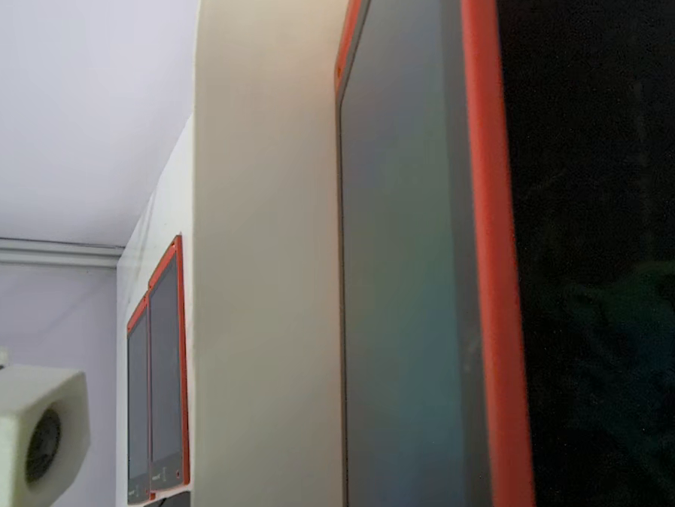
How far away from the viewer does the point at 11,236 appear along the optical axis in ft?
2.917

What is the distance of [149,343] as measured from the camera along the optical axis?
25.51 inches

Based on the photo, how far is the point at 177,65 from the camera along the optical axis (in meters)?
0.536

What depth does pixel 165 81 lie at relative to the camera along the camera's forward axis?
0.559 m

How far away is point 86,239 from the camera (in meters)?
0.923

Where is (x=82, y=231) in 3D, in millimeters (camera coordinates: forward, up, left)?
(888, 29, 383)

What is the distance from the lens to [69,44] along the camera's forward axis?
0.514 meters

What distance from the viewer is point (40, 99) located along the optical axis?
1.912ft

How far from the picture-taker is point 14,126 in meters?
0.626

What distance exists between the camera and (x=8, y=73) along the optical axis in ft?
1.796
